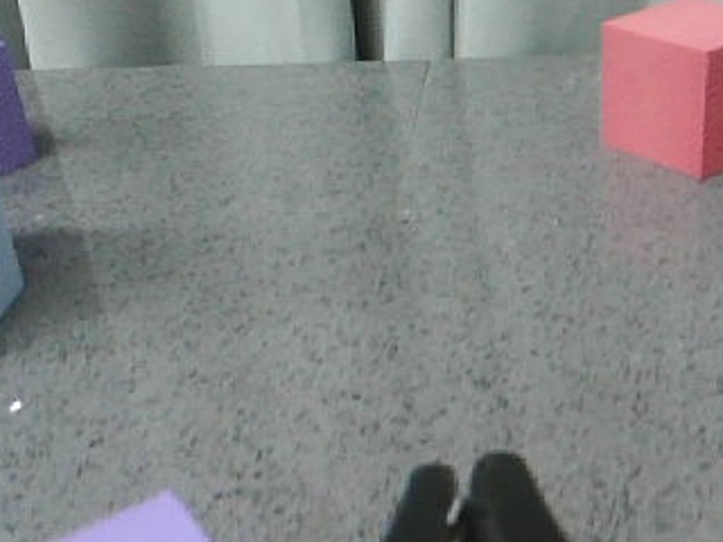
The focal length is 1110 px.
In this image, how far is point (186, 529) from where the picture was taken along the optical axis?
0.224 m

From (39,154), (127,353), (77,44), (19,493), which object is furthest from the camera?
(77,44)

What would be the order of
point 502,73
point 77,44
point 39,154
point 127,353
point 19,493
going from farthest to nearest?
1. point 77,44
2. point 502,73
3. point 39,154
4. point 127,353
5. point 19,493

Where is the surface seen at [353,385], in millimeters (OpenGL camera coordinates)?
(-2, -37, -365)

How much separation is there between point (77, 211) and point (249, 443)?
0.200 metres

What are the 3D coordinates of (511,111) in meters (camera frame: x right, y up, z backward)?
(0.077, 0.081, -0.562)

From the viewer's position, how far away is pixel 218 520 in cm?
31.6

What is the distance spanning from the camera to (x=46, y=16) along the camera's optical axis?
2.208 feet

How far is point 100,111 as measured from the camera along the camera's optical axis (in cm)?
61.0

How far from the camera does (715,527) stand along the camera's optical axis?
29.1 centimetres

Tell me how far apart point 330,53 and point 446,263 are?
0.264 metres

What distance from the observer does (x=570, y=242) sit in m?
0.435

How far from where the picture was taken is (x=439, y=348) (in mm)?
378

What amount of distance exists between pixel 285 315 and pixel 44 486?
4.16 inches

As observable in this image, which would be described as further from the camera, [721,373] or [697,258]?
[697,258]

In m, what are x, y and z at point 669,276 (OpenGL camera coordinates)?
(0.114, -0.002, -0.405)

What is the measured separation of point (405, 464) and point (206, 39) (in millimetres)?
420

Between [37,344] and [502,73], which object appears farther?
[502,73]

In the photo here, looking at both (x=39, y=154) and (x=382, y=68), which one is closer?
(x=39, y=154)

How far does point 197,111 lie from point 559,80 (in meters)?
0.195

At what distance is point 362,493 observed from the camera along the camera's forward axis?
1.045 ft

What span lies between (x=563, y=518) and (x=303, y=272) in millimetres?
168

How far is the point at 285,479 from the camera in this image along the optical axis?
32.8cm
